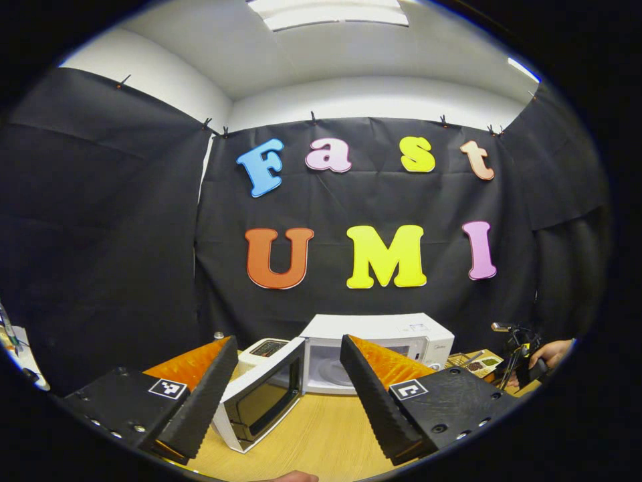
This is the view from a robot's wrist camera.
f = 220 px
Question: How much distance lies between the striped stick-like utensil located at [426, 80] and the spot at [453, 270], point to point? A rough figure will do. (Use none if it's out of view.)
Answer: none

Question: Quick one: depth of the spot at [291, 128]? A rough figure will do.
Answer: The depth is 106 cm.

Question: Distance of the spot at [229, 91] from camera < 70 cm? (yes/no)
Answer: no

